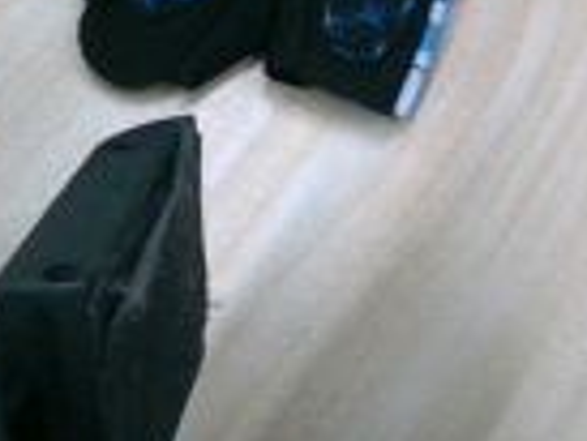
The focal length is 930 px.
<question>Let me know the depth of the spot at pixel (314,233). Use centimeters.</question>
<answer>Around 13.3 centimeters</answer>
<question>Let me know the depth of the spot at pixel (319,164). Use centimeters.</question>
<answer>Around 13.7 centimeters</answer>
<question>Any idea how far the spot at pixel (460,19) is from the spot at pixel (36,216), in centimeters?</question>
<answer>Around 7.1 centimeters</answer>
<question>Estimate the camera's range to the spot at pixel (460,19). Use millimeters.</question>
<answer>Around 147 millimeters</answer>
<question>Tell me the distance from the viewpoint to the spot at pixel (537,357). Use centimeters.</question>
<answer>Around 12.8 centimeters</answer>
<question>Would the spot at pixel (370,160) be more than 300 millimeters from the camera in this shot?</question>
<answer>No</answer>
